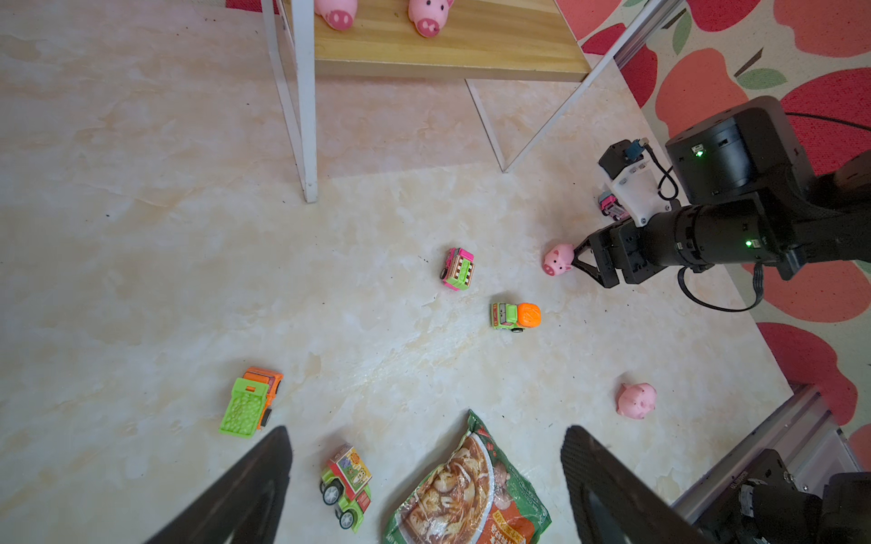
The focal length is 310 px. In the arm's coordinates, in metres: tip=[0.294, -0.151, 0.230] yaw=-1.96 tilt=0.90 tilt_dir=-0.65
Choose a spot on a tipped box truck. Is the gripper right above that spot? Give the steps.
Tipped box truck: pixel (348, 485)
Going straight down, the gripper lands at: (353, 415)
Offset right in the image: about -0.002 m
Offset up in the image: about -0.047 m
Image right, in the arm's axes = (cos(yaw), sin(yaw)) = (cos(-1.96), sin(-1.96)) = (-0.379, -0.925)
Image up, in the arm's axes = (-sin(yaw), cos(yaw)) = (0.925, -0.379)
Move = offset right * image right + offset up * image up = -0.002 * (-0.379, -0.925) + (-0.047) * (0.925, -0.379) = (-0.043, 0.020) m
Goal = tip + move = (0.294, -0.151) + (-0.043, 0.020) = (0.251, -0.131) m
Length of the move = sqrt((-0.043)^2 + 0.020^2) = 0.047 m
Lined up (within 0.02 m)? 0.047 >= 0.02, so no
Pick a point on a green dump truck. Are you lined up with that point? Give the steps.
Green dump truck: pixel (250, 402)
Going straight down, the gripper lands at: (353, 415)
Offset right in the image: about -0.083 m
Offset up in the image: about 0.011 m
Image right, in the arm's axes = (cos(yaw), sin(yaw)) = (cos(-1.96), sin(-1.96)) = (-0.379, -0.925)
Image up, in the arm's axes = (-sin(yaw), cos(yaw)) = (0.925, -0.379)
Move = offset right * image right + offset up * image up = -0.083 * (-0.379, -0.925) + 0.011 * (0.925, -0.379) = (0.042, 0.073) m
Goal = tip + move = (0.294, -0.151) + (0.042, 0.073) = (0.336, -0.078) m
Length of the move = sqrt(0.042^2 + 0.073^2) = 0.084 m
Lined up (within 0.02 m)? 0.084 >= 0.02, so no
